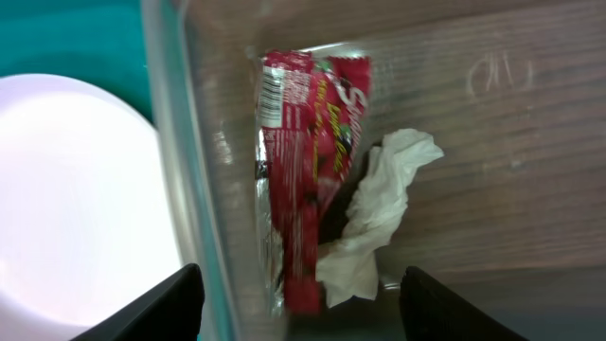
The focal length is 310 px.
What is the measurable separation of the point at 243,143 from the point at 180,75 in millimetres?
58

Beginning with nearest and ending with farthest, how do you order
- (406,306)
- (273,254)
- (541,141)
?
(406,306) → (273,254) → (541,141)

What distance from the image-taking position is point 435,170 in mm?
193

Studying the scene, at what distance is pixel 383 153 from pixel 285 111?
59 millimetres

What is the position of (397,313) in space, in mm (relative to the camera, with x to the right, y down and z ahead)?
(61, 91, 193)

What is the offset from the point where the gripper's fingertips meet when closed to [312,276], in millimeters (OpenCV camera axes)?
(7, 22, 68)

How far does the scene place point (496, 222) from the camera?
19.2 cm

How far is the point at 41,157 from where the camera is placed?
0.202 m

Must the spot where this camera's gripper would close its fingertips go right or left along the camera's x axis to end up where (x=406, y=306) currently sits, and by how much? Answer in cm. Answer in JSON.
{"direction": "right", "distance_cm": 3.1}

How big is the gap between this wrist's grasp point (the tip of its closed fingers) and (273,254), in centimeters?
7.0

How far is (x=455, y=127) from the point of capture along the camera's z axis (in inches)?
7.47

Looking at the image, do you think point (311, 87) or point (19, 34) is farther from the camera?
point (19, 34)

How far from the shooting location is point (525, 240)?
0.630 feet

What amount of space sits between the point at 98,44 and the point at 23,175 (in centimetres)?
10.2

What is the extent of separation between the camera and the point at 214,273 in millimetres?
202

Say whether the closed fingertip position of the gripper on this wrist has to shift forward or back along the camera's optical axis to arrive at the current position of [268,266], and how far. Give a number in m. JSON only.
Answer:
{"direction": "forward", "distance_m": 0.069}

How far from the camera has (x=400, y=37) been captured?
0.187 metres

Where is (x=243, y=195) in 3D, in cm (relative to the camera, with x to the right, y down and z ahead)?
(-3.7, 1.8, 20.4)

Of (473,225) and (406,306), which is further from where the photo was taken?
(473,225)

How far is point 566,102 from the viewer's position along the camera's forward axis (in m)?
0.183

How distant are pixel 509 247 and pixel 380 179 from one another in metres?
0.102

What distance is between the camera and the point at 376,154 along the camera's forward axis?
0.174 meters

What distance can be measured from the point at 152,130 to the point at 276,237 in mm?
97

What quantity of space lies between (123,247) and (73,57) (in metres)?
0.129

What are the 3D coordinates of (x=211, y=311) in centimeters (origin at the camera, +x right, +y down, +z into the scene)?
(-6.0, 9.6, 20.7)

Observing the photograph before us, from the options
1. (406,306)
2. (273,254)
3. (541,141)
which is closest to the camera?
(406,306)

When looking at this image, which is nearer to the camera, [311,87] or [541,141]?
[311,87]
